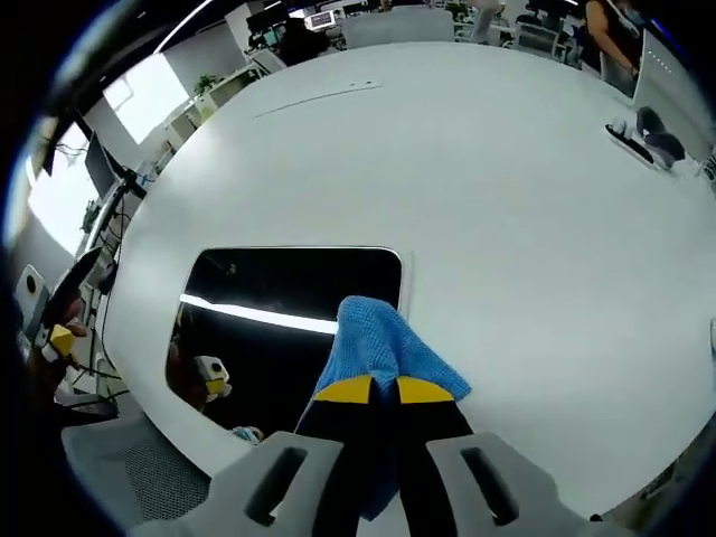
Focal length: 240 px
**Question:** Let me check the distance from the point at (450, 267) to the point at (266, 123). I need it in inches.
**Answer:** about 16.2 in

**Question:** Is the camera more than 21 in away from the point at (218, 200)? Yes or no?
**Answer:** no

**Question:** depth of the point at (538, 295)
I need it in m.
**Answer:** about 0.135 m

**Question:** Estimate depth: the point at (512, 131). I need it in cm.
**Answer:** about 21.3 cm

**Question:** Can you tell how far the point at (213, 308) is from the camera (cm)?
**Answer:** about 18.2 cm

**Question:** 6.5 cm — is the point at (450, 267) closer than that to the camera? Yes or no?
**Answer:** no

